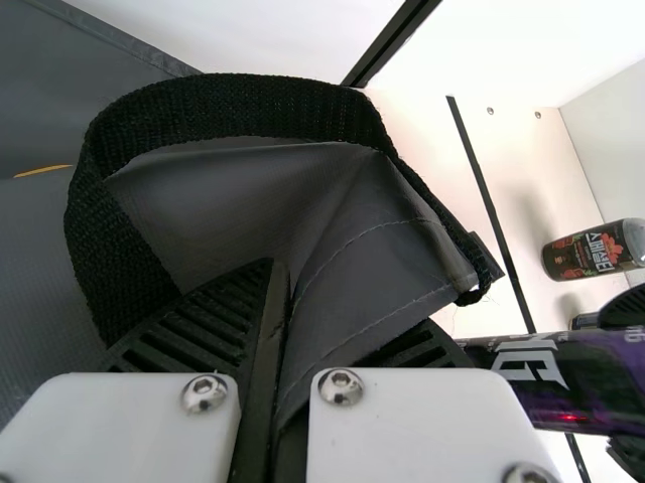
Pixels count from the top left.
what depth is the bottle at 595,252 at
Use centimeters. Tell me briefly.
From where the picture was taken, the bottle at 595,252 is about 52.2 centimeters away.
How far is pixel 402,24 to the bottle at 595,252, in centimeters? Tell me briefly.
The estimated distance from the bottle at 595,252 to pixel 402,24 is 38.8 centimeters.
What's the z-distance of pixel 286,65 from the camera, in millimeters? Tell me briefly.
The camera is separated from pixel 286,65 by 434 millimeters.
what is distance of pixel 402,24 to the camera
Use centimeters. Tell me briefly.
The camera sees pixel 402,24 at a depth of 41.7 centimeters.
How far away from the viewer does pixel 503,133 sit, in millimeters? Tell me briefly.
Measured from the camera, pixel 503,133 is 636 millimeters away.
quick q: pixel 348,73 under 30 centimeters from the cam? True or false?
false
